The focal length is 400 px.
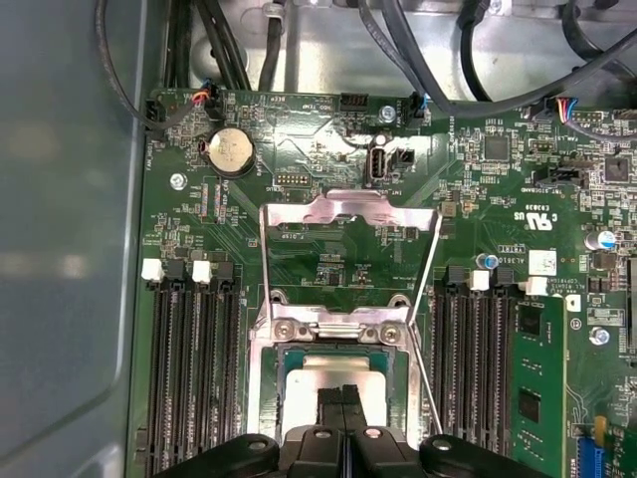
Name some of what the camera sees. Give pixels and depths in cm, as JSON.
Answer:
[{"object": "cpu cover", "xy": [348, 211], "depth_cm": 13.0}]

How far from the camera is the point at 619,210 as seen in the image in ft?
0.600

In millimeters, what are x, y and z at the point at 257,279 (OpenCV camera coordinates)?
(-26, 16, 177)

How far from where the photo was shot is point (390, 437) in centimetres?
10.8

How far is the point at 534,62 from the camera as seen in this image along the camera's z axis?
0.201m

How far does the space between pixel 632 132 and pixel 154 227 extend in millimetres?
228

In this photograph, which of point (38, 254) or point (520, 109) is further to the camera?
point (520, 109)

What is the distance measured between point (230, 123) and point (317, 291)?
0.283 ft

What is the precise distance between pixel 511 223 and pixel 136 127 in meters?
0.175

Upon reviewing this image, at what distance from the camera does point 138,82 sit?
173 mm

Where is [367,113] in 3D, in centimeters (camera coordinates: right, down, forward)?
(2.4, -6.1, 18.4)

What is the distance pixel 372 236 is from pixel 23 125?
0.132 metres

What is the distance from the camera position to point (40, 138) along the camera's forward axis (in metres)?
0.115

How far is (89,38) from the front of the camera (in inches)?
5.40

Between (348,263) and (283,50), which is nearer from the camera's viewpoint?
(348,263)

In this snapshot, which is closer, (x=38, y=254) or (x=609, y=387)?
(x=38, y=254)

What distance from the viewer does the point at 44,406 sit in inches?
4.75

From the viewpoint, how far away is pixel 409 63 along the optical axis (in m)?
0.143
